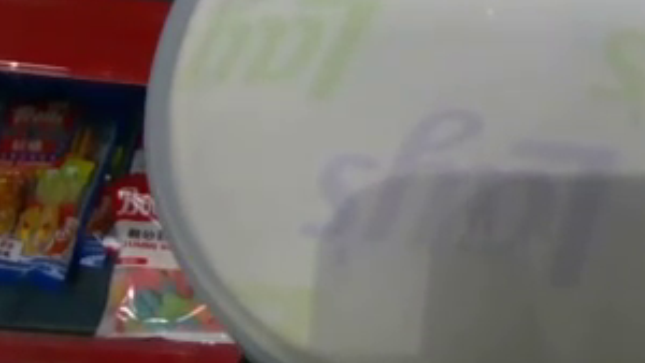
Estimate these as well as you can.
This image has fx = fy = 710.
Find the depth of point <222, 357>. 69.6 centimetres
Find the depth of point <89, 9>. 34.4 centimetres
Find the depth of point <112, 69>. 35.4 centimetres
